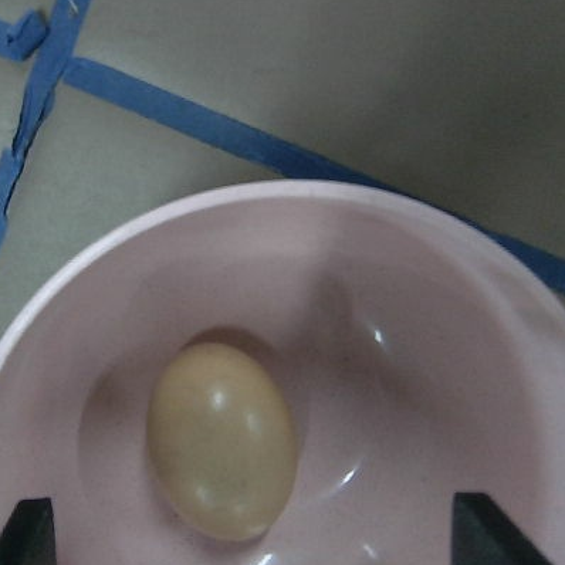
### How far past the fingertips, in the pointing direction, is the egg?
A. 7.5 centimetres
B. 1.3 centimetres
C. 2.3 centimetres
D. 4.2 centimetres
C

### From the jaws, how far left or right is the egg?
0.6 centimetres left.

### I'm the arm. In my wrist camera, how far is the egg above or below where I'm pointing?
1.4 centimetres up.

